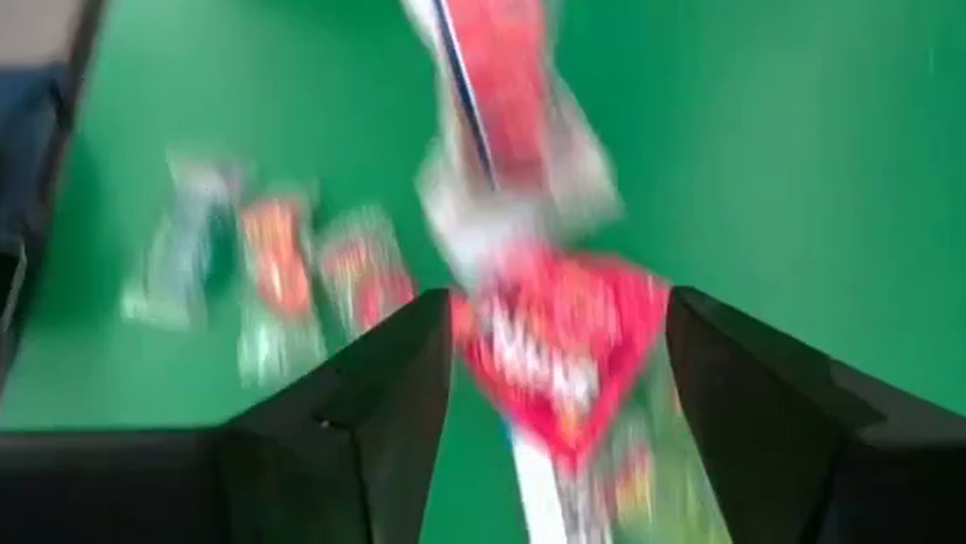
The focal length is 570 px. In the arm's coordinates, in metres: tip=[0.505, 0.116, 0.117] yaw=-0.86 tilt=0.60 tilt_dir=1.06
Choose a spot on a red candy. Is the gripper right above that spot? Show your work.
Red candy: pixel (557, 341)
Spot straight below the gripper: (595, 332)
Error right in the picture ≈ -0.014 m
Error up in the picture ≈ -0.004 m
Picture right, in the arm's axes = (cos(yaw), sin(yaw)) = (cos(-0.86), sin(-0.86)) = (0.652, -0.758)
Picture up, in the arm's axes = (-sin(yaw), cos(yaw)) = (0.758, 0.652)
Move = error right × picture right + error up × picture up = -0.014 × (0.652, -0.758) + (-0.004) × (0.758, 0.652) = (-0.012, 0.008) m
Target = tip + move = (0.505, 0.116) + (-0.012, 0.008) = (0.493, 0.124) m
Distance to move = √((-0.012)² + 0.008²) = 0.014 m
Lined up (within 0.02 m)? 0.014 < 0.02, so yes
